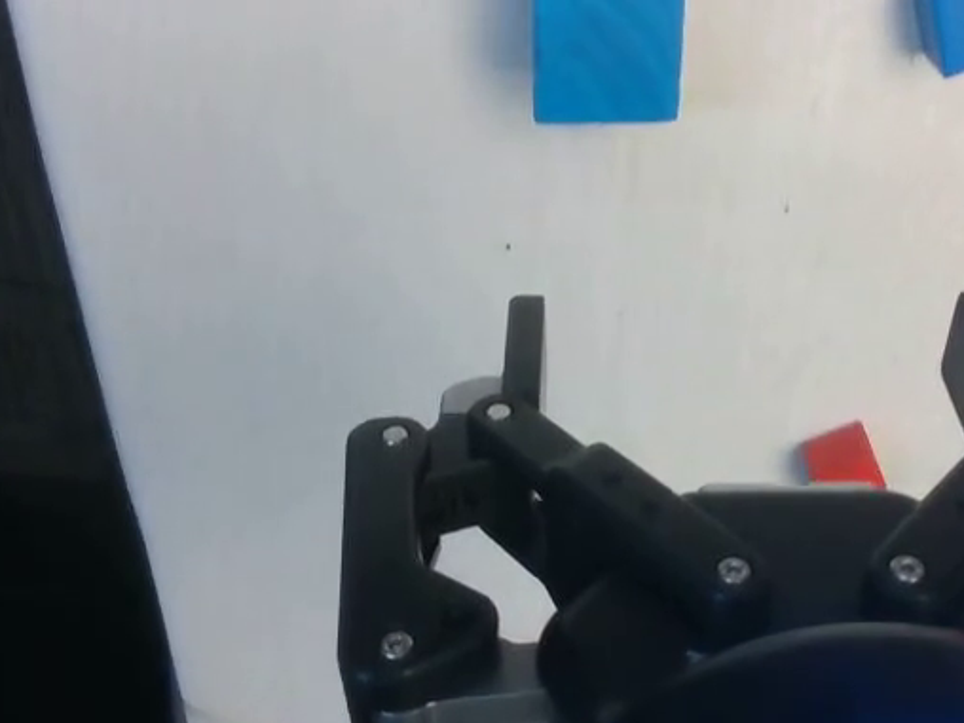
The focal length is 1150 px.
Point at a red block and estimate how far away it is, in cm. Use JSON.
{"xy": [845, 458], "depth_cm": 53.0}
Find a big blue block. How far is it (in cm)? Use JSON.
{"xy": [610, 57], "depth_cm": 38.2}
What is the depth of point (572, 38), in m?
0.378
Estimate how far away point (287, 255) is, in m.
0.486
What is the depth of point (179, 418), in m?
0.536
